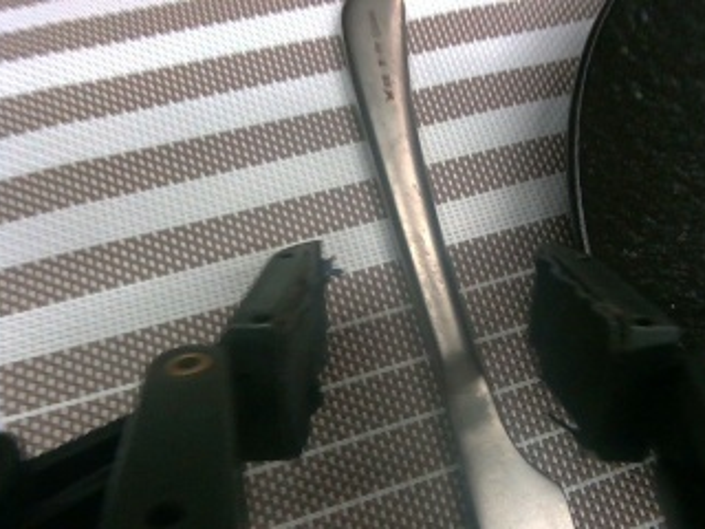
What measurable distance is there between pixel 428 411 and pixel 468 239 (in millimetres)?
43

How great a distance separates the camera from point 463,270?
0.389ft

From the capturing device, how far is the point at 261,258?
119 millimetres

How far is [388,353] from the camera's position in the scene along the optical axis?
113 millimetres

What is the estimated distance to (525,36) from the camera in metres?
0.137

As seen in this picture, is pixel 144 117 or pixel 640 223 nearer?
pixel 640 223

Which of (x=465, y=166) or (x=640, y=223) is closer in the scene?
(x=640, y=223)

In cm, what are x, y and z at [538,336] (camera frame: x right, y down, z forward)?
(3.8, 1.5, 9.6)

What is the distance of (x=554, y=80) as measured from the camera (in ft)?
0.436

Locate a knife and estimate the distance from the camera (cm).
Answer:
[419, 234], 11.9 cm

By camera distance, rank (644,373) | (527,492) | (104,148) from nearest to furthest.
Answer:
1. (644,373)
2. (527,492)
3. (104,148)

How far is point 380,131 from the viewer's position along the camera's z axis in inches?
4.97

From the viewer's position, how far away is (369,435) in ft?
0.355

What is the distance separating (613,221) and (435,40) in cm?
7.3

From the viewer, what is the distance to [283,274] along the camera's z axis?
88mm

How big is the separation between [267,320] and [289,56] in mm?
90

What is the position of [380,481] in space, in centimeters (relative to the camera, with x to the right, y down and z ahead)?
(0.6, 4.8, 10.6)
